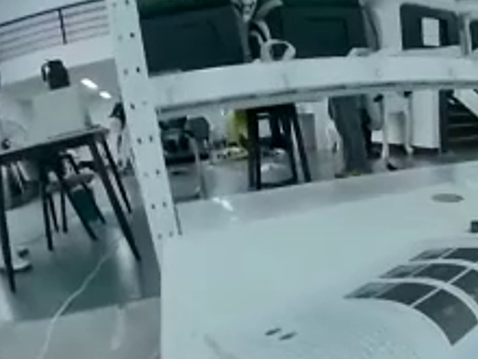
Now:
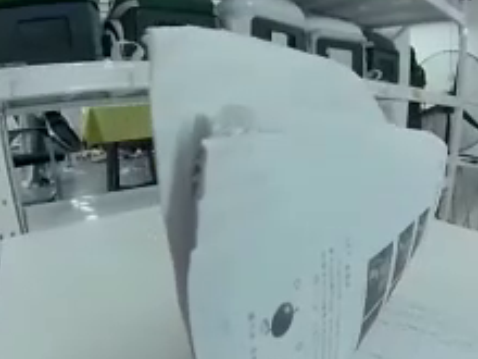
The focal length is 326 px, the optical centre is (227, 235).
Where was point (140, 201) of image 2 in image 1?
[287, 200]
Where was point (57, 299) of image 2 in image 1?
[224, 306]
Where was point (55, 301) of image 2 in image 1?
[222, 308]
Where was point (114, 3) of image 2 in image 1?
[256, 3]
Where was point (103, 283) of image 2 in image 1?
[270, 293]
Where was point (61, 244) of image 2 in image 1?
[221, 247]
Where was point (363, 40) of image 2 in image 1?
out of view
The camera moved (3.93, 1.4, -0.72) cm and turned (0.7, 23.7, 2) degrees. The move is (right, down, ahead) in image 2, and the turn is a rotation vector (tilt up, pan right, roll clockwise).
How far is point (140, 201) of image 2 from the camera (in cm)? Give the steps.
Same point in image 1: (287, 200)
Lens distortion: small
Corrected for the turn = (287, 200) rotated by (-0.7, -23.7, -2) degrees = (149, 204)
Shift in x = 149 - 140 = 9 px, too small to triangulate
Depth by eye ~ 112.1 cm
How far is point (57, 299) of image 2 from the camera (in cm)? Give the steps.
Same point in image 1: (224, 306)
Lens distortion: too large to triangulate
Depth by eye ~ 30.5 cm
